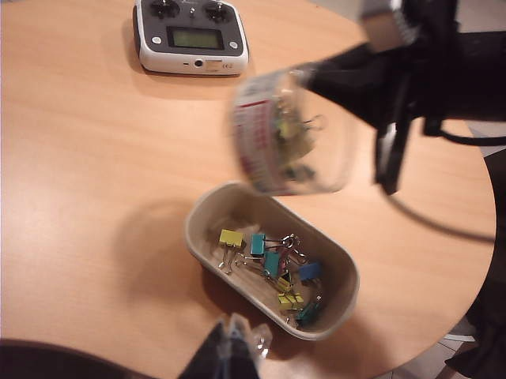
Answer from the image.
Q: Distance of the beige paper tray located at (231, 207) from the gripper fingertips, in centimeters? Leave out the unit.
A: 32.7
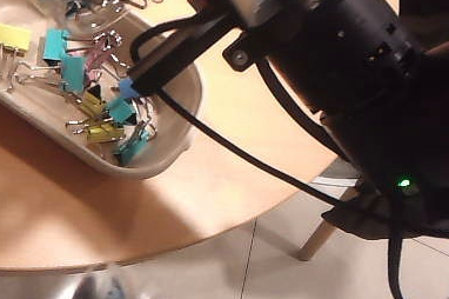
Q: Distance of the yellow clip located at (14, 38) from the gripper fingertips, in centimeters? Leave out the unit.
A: 30.6
